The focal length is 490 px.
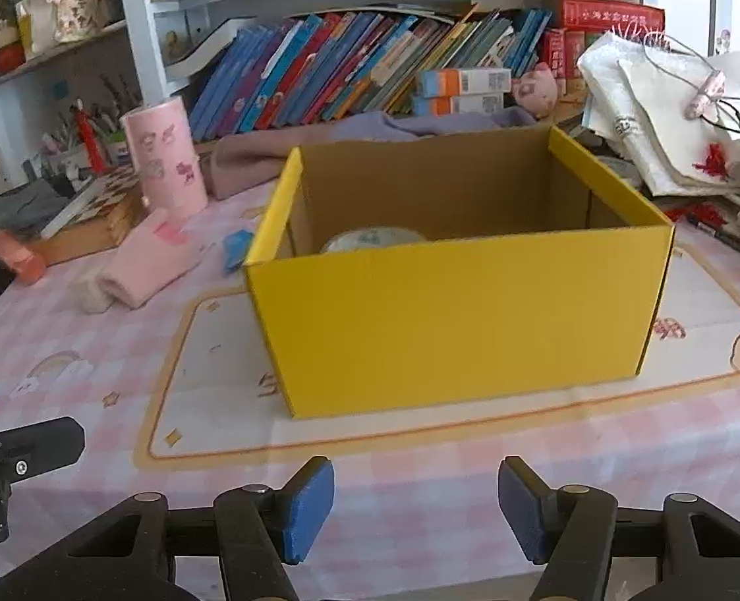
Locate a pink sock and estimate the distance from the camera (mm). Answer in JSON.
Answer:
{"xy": [149, 267], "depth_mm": 476}

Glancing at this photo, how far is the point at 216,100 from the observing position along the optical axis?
2.543ft

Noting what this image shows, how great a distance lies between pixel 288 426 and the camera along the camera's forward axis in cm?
30.7

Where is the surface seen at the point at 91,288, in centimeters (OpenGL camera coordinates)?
(-28.3, 1.9, -44.5)

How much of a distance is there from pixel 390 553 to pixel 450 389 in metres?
0.12

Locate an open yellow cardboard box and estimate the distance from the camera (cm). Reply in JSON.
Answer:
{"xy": [462, 313], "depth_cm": 26.3}

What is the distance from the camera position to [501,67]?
2.434 ft

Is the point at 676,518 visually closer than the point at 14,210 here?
Yes

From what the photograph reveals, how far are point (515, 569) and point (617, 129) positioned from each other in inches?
19.68

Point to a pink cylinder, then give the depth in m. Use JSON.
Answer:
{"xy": [164, 156], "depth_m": 0.573}

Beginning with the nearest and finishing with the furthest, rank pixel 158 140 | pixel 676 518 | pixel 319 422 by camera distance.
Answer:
pixel 676 518
pixel 319 422
pixel 158 140

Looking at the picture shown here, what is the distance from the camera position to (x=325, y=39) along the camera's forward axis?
2.384ft

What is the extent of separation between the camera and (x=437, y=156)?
0.42m

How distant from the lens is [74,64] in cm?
88.5

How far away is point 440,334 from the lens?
0.27 meters

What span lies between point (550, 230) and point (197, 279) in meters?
0.35

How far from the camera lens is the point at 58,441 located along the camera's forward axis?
0.16m

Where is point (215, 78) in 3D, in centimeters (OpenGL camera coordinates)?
(-26.7, 38.3, -75.5)

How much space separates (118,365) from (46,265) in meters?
0.32

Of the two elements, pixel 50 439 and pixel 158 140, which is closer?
pixel 50 439
